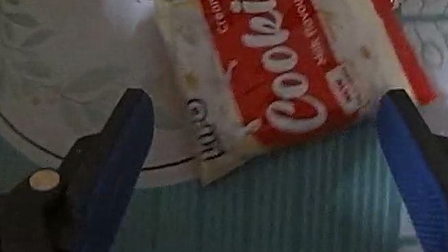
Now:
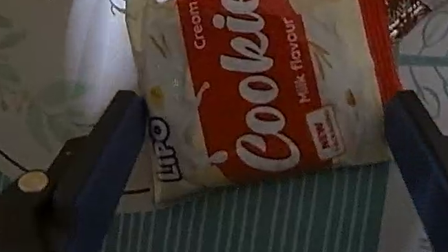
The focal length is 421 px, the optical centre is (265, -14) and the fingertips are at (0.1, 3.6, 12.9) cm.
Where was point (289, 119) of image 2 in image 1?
[311, 81]
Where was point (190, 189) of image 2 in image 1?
[231, 160]
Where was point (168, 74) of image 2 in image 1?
[198, 58]
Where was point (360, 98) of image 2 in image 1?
[374, 52]
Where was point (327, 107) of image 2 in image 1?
[344, 64]
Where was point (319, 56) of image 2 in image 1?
[329, 21]
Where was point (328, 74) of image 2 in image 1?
[340, 35]
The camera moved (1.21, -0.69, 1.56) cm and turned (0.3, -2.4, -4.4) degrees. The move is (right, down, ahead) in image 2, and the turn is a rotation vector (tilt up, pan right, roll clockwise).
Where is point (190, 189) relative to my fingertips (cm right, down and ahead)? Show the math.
Match in image 1: (231, 160)
Lens distortion: too large to triangulate
Depth ≈ 11.7 cm
Right of the camera ≈ -2.3 cm
Down from the camera ≈ 6.2 cm
From the fingertips = (right, down, depth) - fingertips = (-2.3, 6.2, 11.7) - (0.1, 3.6, 12.9) = (-2.4, 2.6, -1.2) cm
If I closed now, would that point be between the fingertips? no
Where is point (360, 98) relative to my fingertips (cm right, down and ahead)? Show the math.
Match in image 1: (374, 52)
Lens distortion: small
Corrected for the turn = (374, 52) rotated by (-0.3, 2.4, 4.4) degrees = (388, 64)
Parallax in y = 64 - 98 = -34 px
Pixels from centre = 64 - (-14) = 78 px
Depth = (focal length * move down - pixels from centre * move ahead) / parallax = (421 * (-0.69) - 78 * 1.56) / (-34) = (-290.49 - 121.68) / (-34) = -412.17 / (-34) = 12.1 cm
Right of the camera ≈ 2.8 cm
Down from the camera ≈ 3.4 cm
From the fingertips = (right, down, depth) - fingertips = (2.8, 3.4, 12.1) - (0.1, 3.6, 12.9) = (2.7, -0.2, -0.8) cm
If I closed now, would that point be between the fingertips? maybe
